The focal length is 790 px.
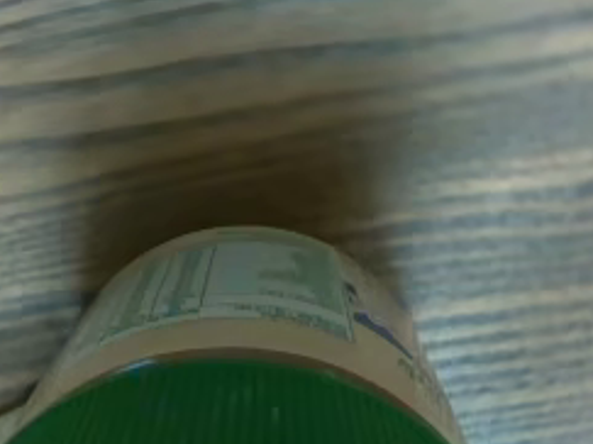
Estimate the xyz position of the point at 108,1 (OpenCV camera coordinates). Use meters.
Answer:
(-0.032, -0.038, 0.135)

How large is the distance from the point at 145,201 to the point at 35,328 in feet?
0.11

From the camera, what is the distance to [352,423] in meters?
0.08

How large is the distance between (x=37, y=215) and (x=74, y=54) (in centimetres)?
3.0

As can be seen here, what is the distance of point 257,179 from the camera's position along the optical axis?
5.66 inches

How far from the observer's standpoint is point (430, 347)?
153mm

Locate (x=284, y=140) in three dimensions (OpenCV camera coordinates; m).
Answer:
(-0.002, -0.014, 0.142)

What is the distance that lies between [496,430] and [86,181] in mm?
93

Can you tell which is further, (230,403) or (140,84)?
(140,84)

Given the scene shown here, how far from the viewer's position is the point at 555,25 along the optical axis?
14.0cm

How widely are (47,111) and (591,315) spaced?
0.354 feet

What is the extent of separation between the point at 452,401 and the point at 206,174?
6.6cm

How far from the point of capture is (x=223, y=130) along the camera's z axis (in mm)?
142

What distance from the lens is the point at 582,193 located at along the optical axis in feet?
0.48

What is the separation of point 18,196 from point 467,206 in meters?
0.08

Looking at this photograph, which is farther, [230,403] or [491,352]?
[491,352]

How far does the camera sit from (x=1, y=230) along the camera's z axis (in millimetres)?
144

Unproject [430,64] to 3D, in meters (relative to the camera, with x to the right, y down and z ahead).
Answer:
(0.023, -0.027, 0.140)

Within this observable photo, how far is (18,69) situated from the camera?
0.14 meters

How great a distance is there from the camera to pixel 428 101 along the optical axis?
142 millimetres
